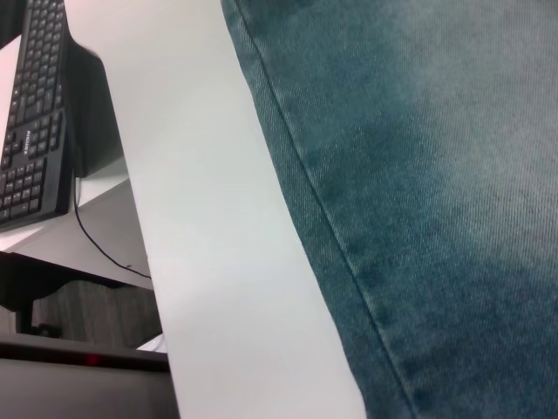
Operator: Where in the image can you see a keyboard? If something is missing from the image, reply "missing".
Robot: (39, 113)
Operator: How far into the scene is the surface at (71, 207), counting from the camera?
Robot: From the lens, the surface at (71, 207) is about 703 mm away.
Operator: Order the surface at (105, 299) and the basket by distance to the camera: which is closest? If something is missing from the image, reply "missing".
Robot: missing
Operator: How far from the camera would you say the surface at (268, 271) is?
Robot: Measured from the camera, the surface at (268, 271) is 267 mm away.
